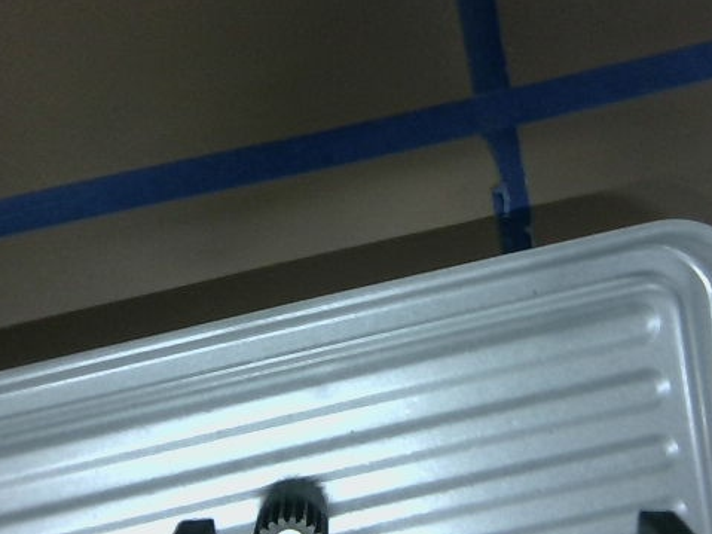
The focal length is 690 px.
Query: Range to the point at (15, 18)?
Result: Its depth is about 0.180 meters.
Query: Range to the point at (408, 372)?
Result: Its depth is about 0.193 meters.
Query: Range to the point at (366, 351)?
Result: Its depth is about 0.192 meters.
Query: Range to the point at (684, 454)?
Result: Its depth is about 0.197 meters.
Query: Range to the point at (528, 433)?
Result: Its depth is about 0.196 meters.
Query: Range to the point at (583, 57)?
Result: Its depth is about 0.182 meters.
